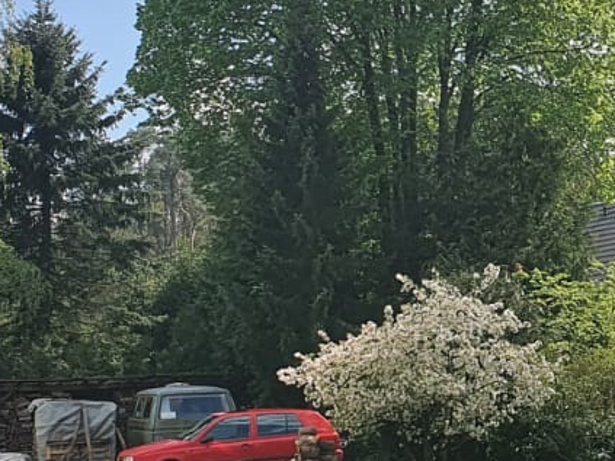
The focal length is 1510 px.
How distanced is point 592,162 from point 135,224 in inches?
567

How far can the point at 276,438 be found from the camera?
26938 millimetres

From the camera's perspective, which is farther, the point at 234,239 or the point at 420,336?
the point at 234,239

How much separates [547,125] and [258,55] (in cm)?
648

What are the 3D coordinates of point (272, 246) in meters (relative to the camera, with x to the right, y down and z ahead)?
(-0.66, 0.33, 31.53)

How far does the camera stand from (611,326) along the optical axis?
26.4 m

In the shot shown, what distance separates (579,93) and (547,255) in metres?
4.43

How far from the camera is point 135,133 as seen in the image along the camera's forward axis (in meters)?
49.4

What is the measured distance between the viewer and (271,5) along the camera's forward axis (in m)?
33.2

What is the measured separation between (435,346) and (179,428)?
8674 millimetres

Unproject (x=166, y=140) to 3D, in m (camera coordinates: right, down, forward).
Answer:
(-3.67, -2.41, 42.12)

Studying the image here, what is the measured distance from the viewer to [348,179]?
105 ft

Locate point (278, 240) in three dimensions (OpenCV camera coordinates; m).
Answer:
(-0.54, 0.21, 31.54)

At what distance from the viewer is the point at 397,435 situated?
22677 millimetres

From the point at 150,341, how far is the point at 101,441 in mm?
7046

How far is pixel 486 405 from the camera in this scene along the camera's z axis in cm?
2168

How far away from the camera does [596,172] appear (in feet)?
112

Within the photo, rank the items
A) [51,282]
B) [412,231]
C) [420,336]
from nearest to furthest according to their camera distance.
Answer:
[420,336]
[412,231]
[51,282]

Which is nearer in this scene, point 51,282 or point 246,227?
point 246,227

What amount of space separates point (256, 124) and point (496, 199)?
17.8 ft

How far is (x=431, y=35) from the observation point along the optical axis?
105ft

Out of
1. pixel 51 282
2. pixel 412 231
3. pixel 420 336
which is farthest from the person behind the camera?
pixel 51 282
